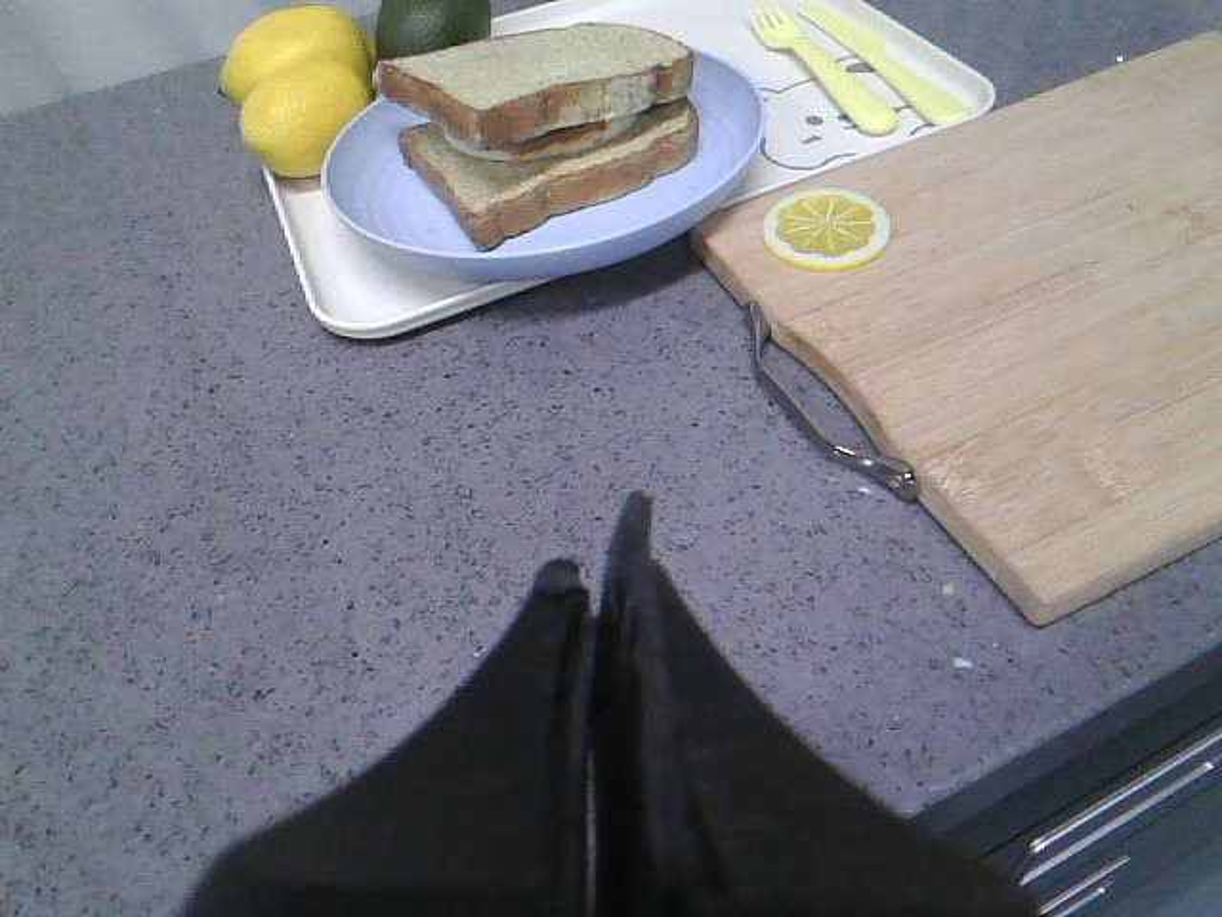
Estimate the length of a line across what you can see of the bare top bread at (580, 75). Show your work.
True size ≈ 13.9 cm
Edges: (415, 110), (692, 52)
Size in the image = √((692 - 415)² + (110 - 52)²) = 283 px
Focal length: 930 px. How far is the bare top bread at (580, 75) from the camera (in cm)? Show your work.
Distance = focal length · true size / size in the image = 930 · 13.9 / 283 = 45.7 cm
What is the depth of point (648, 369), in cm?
40.4
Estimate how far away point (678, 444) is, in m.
0.37
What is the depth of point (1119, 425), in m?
0.34
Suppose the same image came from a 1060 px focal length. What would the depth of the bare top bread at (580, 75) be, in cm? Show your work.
Distance = focal length · true size / size in the image = 1060 · 13.9 / 283 = 52.1 cm
